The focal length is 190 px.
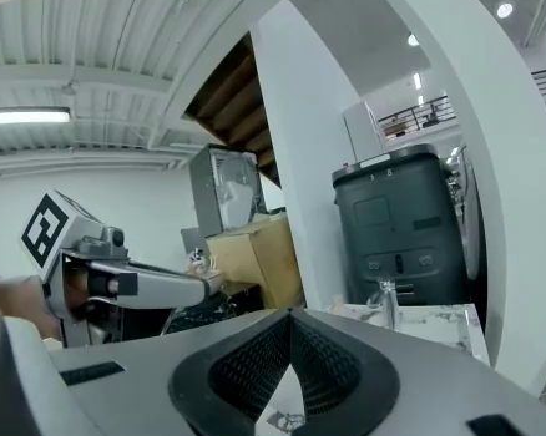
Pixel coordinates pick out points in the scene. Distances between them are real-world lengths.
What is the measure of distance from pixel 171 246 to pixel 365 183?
299.7 centimetres

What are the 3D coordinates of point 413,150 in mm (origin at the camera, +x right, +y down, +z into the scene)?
(555, -275, 607)

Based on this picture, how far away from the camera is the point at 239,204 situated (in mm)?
1758

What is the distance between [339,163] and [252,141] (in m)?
1.43

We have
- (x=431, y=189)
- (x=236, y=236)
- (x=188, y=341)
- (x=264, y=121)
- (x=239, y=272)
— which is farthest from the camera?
(x=264, y=121)

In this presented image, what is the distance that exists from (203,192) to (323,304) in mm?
1444

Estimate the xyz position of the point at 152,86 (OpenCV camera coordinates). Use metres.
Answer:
(-1.271, -1.324, 1.566)

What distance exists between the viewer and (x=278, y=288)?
0.96 m

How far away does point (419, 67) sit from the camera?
3.37 m

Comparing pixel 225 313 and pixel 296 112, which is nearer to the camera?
pixel 225 313

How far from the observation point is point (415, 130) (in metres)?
4.07

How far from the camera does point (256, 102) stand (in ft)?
6.44

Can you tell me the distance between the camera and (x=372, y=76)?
4.05 meters

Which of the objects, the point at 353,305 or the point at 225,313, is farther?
the point at 225,313

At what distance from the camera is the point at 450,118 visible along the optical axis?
10.672 ft

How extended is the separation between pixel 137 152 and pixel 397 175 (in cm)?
326.3

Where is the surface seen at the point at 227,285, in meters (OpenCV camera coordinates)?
(-0.254, 0.372, 1.010)

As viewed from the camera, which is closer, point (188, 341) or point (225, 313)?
point (188, 341)

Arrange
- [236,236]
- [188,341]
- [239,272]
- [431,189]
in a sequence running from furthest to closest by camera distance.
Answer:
[239,272], [236,236], [431,189], [188,341]

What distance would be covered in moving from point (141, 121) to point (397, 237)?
120.82 inches

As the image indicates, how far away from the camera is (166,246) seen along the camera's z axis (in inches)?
111.83

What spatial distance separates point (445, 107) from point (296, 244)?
19.193 ft

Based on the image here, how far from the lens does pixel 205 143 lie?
286.5 cm
